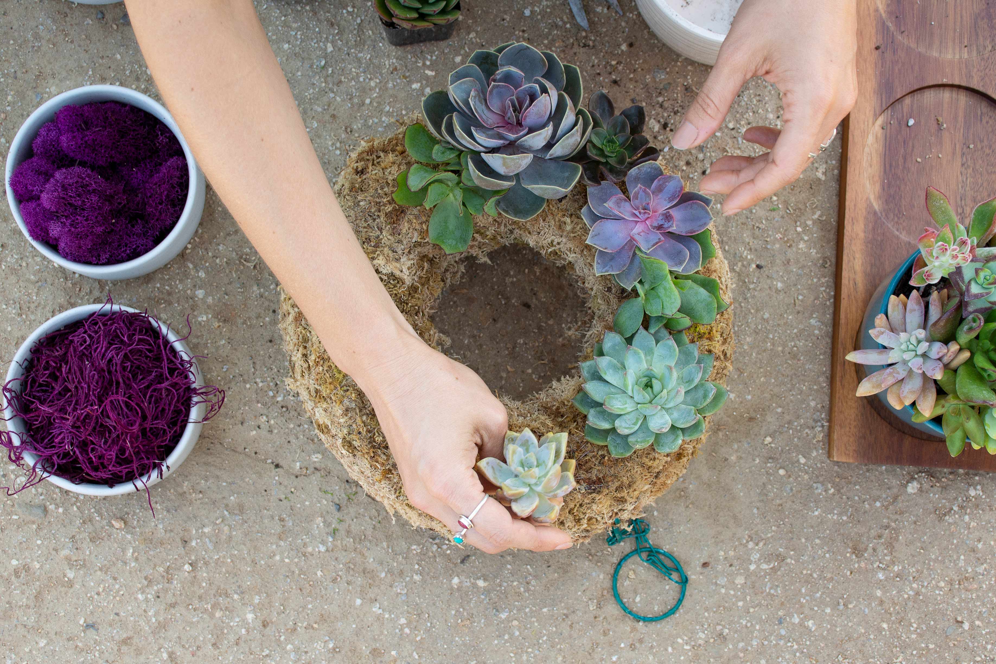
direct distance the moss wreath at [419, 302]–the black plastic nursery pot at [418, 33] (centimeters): 22.7
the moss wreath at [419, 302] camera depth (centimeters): 50.9
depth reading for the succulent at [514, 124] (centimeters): 41.7
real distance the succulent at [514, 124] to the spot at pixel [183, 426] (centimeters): 33.6
